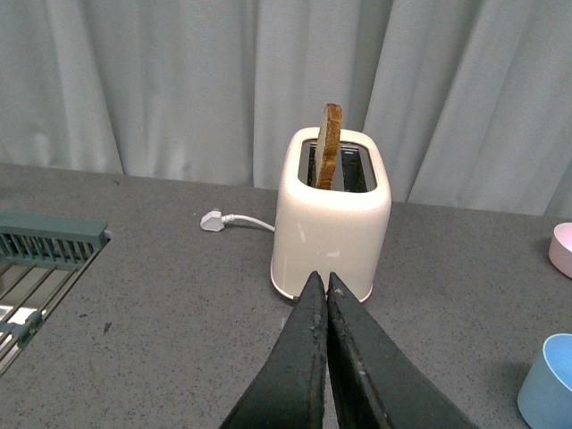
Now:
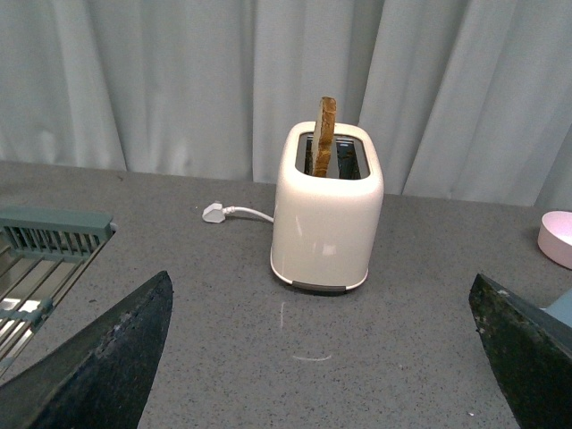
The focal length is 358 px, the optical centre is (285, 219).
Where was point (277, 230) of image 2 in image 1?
[278, 243]
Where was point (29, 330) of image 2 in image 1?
[16, 345]
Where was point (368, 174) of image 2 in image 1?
[375, 186]
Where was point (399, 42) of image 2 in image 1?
[408, 45]
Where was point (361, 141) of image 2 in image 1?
[367, 149]
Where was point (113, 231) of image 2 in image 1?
[108, 238]
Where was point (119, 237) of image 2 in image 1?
[113, 245]
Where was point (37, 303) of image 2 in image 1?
[29, 313]
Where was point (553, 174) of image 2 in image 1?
[565, 183]
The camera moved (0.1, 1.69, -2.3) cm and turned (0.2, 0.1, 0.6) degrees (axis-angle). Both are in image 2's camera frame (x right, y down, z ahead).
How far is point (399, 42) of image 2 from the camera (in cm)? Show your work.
Match in image 1: (408, 45)
Lens distortion: small
With the camera's turn undone = (408, 45) rotated by (-0.2, -0.1, -0.6) degrees = (405, 45)
Disparity in x = 405 − 399 = 6 px, too small to triangulate
Depth by eye ≈ 56.1 cm
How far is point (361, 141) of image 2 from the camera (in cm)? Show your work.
Match in image 1: (367, 149)
Lens distortion: small
With the camera's turn undone = (367, 149) rotated by (-0.2, -0.1, -0.6) degrees = (366, 149)
Disparity in y = 149 − 141 = 8 px, too small to triangulate
Depth by eye ≈ 50.9 cm
